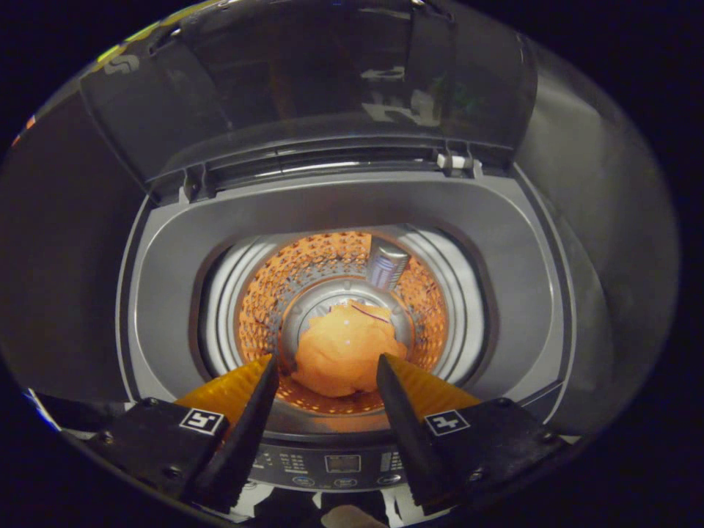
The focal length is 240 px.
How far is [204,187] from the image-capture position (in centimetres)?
16.9

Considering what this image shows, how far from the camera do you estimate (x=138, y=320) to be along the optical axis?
0.124 meters

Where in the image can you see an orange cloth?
(342,350)

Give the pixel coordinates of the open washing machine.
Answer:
[165, 293]

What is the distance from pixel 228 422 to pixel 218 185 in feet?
0.672

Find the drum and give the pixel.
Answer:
(268, 293)

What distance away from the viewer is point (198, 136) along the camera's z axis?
14.8 cm

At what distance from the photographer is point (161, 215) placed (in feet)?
0.563

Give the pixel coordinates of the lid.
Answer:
(311, 81)

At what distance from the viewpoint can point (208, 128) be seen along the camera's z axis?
0.477 ft

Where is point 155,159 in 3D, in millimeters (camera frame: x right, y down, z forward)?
(-195, -125, 150)

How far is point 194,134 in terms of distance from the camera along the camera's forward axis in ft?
0.477

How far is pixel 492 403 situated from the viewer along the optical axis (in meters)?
0.068

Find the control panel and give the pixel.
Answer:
(341, 463)

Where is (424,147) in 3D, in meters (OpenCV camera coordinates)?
(0.069, -0.123, 0.186)

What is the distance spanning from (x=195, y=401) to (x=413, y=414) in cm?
9.8

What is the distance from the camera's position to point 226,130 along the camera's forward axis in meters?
0.153
